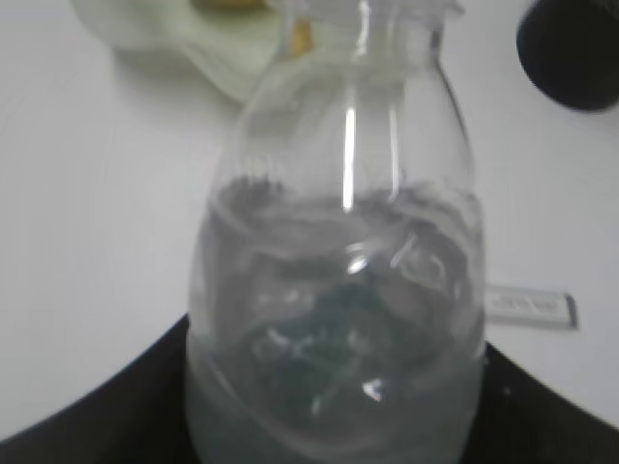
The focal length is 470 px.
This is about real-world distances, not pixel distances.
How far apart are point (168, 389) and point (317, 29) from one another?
0.245m

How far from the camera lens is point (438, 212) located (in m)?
0.259

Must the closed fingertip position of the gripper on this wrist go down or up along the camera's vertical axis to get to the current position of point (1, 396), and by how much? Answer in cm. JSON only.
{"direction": "down", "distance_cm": 4.0}

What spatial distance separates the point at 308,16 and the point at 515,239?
6.79 inches

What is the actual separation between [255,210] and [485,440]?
0.176m

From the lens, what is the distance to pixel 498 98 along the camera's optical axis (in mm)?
282

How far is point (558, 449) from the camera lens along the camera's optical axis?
64 millimetres

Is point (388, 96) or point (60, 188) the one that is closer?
point (60, 188)

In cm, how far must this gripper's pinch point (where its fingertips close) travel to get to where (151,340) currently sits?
12.2

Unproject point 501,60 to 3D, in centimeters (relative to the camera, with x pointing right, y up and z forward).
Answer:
(11.6, 9.4, 29.1)

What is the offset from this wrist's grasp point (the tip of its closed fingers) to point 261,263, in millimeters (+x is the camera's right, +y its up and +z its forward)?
(-26, 13, 106)

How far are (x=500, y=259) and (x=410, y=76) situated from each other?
0.383 feet

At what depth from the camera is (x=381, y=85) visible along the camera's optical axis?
27.9 cm

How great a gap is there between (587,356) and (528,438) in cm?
20.6

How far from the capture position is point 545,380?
0.232m

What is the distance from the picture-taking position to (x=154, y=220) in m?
0.232

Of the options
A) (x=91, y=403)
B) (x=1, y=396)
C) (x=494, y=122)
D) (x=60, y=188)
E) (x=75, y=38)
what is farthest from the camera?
(x=494, y=122)

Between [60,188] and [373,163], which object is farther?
[373,163]

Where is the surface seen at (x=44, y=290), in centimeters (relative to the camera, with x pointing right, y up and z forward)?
(-11.9, -3.4, 21.6)

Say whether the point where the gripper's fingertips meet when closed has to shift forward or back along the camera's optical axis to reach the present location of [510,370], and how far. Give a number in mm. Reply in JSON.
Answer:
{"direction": "back", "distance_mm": 32}

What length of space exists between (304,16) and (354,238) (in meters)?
0.136

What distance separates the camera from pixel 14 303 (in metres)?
0.212

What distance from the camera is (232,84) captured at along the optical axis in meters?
0.252

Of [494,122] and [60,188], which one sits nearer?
[60,188]

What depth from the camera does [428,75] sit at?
28.3 cm

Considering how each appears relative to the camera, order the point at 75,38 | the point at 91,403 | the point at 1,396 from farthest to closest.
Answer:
the point at 75,38 > the point at 1,396 > the point at 91,403

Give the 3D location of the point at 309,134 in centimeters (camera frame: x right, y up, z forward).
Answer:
(0.0, 4.5, 26.5)
